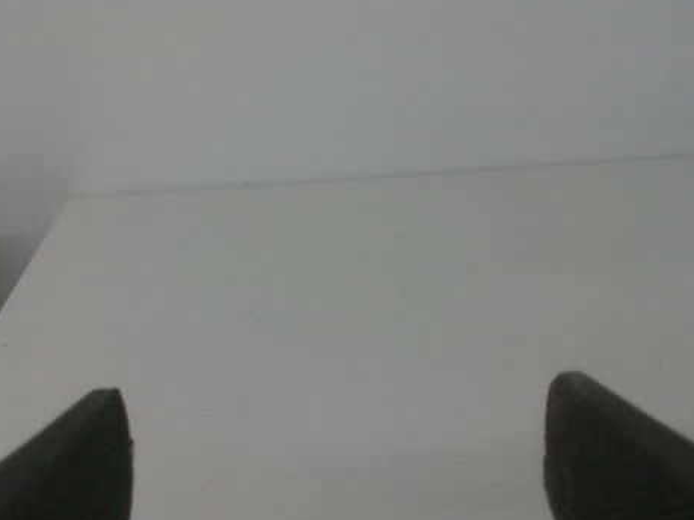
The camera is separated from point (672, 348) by 0.417 m.
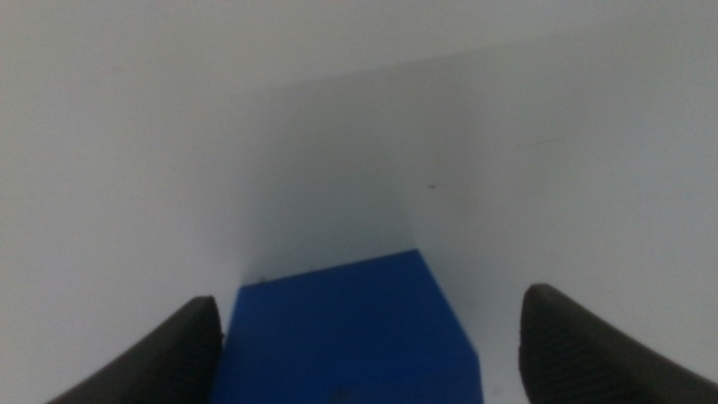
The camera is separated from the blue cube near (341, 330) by 0.120 m.
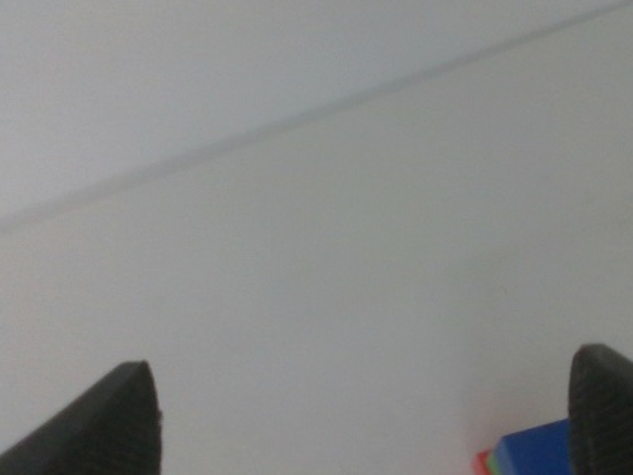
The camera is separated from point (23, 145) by 0.519 m.
